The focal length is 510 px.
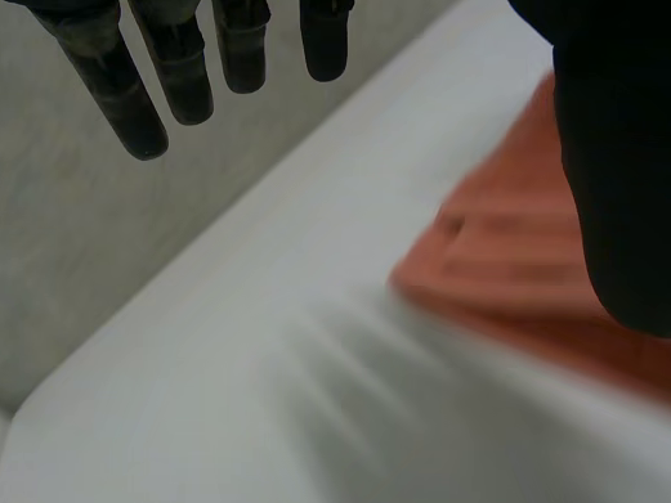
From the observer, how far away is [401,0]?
2.374ft

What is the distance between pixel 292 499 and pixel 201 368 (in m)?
0.16

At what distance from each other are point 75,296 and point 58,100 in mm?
237

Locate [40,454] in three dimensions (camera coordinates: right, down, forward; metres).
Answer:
(-0.252, 0.174, 0.426)

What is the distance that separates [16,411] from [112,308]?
0.16m

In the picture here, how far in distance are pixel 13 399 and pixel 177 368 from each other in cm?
34.9

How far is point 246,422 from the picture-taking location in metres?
0.28

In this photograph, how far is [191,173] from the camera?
2.177ft

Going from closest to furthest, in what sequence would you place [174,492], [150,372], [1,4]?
[174,492] → [150,372] → [1,4]

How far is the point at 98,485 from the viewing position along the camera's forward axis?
331mm

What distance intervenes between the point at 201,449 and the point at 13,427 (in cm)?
36.2

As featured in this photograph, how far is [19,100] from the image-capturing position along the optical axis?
22.39 inches

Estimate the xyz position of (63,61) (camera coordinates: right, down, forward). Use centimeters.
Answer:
(-30.5, -21.4, 57.6)

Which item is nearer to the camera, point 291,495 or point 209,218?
point 291,495

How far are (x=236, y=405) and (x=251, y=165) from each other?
0.44 metres

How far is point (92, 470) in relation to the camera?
0.35m

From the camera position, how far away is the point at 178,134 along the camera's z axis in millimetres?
643

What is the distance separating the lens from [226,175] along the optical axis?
0.68 meters

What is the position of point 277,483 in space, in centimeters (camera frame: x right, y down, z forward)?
(-2.7, 10.9, 23.3)

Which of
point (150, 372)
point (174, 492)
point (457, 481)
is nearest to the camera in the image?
point (457, 481)

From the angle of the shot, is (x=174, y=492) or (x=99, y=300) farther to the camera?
(x=99, y=300)

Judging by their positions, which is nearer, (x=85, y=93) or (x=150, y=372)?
(x=150, y=372)

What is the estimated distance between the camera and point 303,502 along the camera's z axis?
0.22 meters
